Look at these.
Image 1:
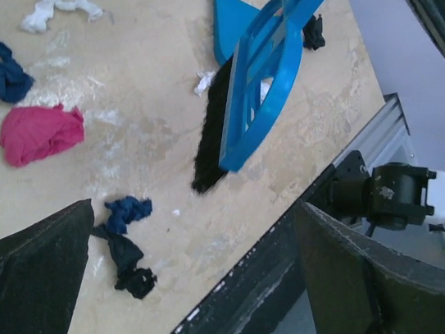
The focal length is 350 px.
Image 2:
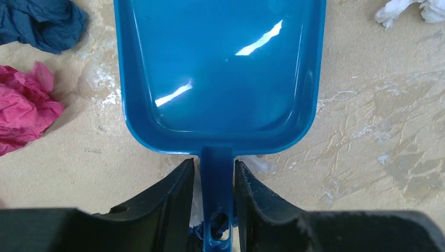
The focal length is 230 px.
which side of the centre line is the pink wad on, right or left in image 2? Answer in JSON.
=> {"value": "left"}
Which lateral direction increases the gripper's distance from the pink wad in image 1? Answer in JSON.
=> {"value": "right"}
